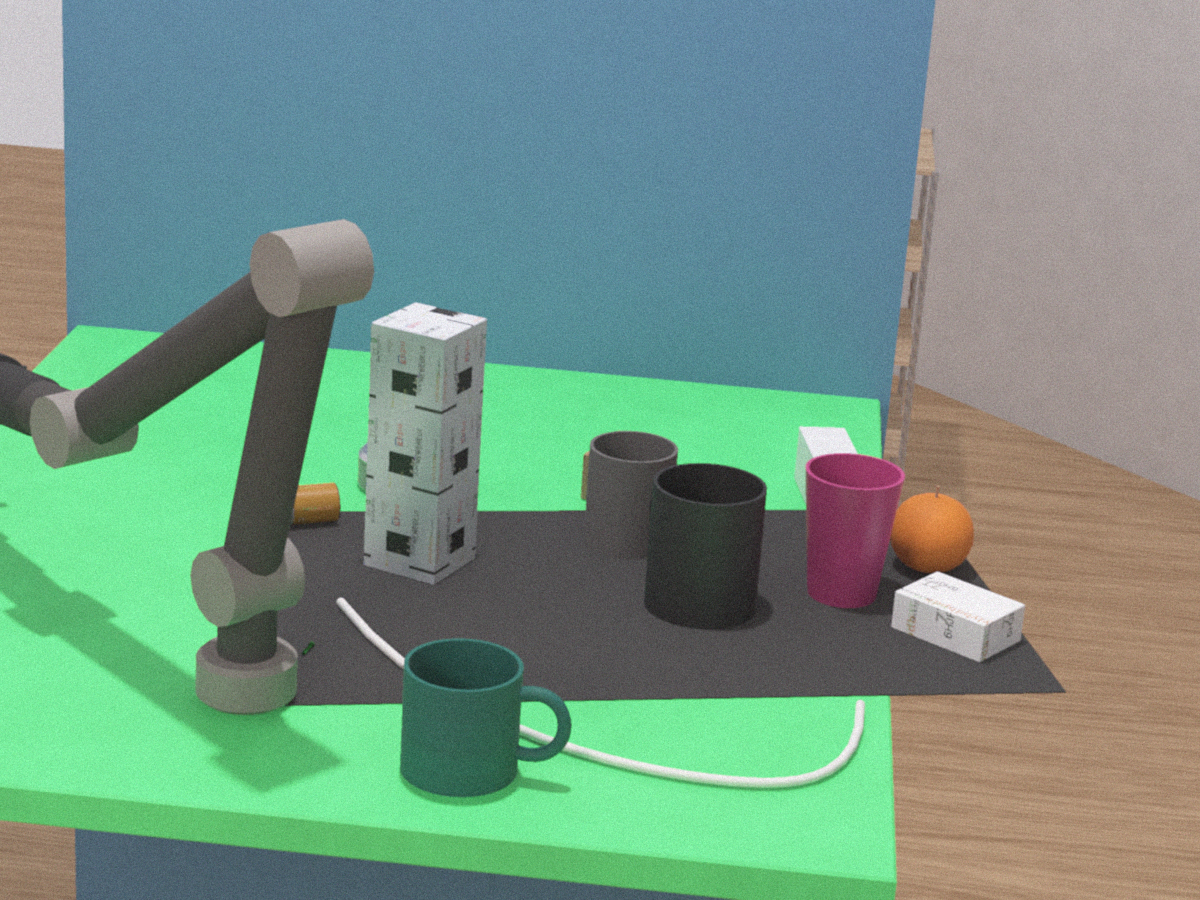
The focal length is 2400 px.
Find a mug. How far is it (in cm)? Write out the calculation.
Location: (704, 545)
Opposite edges: (695, 628), (711, 463)
Size in pixels = √((711 − 695)² + (628 − 463)²) = 166 px
Actual size ≈ 13.9 cm
Distance = focal length × actual size ÷ size in pixels = 2400 × 13.9 ÷ 166 = 201.0 cm
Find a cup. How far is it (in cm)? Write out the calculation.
Location: (849, 525)
Opposite edges: (855, 453), (855, 607)
Size in pixels = 607 − 453 = 154 px
Actual size ≈ 12.8 cm
Distance = focal length × actual size ÷ size in pixels = 2400 × 12.8 ÷ 154 = 199.5 cm
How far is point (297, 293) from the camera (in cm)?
153.6
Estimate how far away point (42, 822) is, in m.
1.602
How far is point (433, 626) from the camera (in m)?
1.863
